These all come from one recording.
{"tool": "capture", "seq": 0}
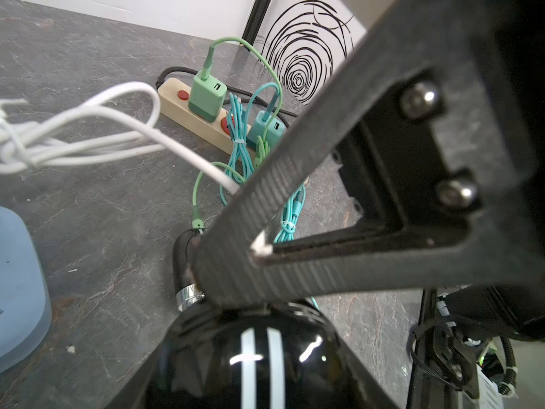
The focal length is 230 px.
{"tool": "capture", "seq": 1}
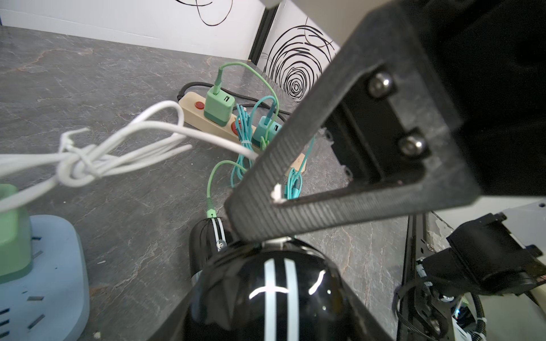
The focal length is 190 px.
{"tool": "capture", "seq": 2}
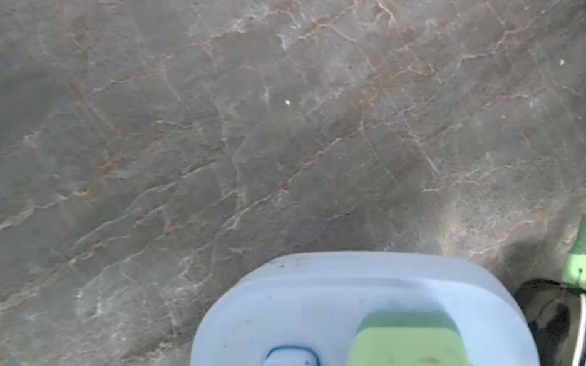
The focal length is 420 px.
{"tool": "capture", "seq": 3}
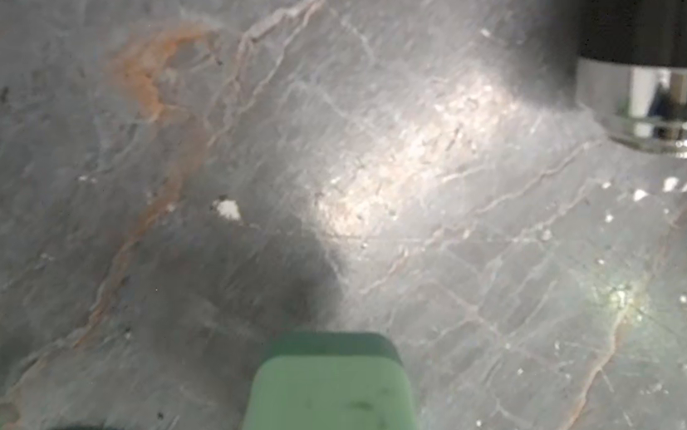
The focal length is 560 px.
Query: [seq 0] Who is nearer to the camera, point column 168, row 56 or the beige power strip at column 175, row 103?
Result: beige power strip at column 175, row 103
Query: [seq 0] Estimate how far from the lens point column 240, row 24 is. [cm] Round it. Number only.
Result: 68
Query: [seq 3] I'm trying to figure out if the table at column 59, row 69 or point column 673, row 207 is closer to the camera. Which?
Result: table at column 59, row 69
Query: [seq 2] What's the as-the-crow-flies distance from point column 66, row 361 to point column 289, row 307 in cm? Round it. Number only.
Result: 10
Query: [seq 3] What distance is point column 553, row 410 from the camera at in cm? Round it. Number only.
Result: 16
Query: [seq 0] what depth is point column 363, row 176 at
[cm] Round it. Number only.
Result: 8
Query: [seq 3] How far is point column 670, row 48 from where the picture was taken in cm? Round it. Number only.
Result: 9
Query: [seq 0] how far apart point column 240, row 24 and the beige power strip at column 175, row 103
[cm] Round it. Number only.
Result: 53
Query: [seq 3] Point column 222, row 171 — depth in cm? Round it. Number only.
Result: 11
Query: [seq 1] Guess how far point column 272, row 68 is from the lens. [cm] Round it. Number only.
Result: 76
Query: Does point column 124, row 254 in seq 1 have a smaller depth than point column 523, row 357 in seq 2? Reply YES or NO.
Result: NO
